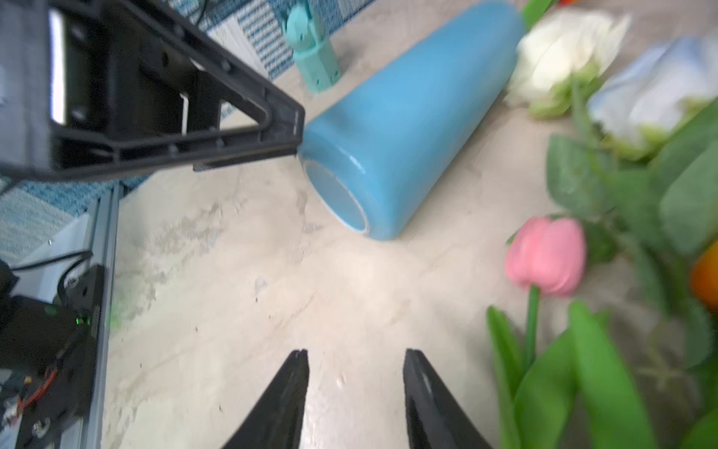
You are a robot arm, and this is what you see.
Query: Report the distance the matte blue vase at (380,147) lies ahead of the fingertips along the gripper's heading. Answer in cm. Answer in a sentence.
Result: The approach depth from the fingertips to the matte blue vase at (380,147) is about 10.1 cm.
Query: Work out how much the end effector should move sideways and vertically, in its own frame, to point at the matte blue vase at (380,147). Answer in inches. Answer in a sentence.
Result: Aligning the claw with the matte blue vase at (380,147) in the gripper frame takes 0.6 in right and 2.2 in up.
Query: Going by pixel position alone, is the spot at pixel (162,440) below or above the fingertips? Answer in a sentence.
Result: The spot at pixel (162,440) appears below the fingertips in the 2D image.
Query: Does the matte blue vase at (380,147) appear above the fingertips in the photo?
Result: Yes.
